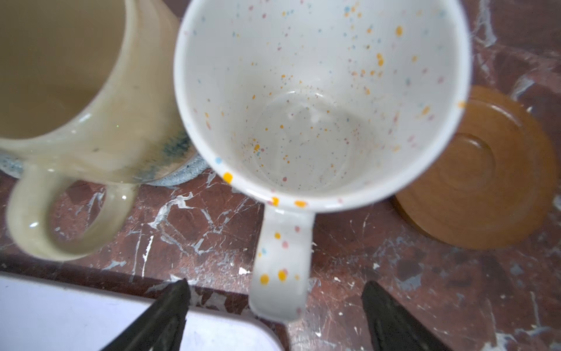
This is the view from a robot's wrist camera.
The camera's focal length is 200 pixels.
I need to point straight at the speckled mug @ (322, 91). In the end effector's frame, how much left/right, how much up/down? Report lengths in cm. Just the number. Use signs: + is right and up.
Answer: (3.6, 7.5)
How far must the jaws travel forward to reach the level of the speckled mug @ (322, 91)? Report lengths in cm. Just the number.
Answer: 8.3
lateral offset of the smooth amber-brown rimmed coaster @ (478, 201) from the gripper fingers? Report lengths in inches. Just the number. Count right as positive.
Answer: 5.6
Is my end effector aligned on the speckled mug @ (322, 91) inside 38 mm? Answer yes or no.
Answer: no
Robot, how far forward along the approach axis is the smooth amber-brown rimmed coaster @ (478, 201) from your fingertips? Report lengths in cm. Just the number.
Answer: 5.0
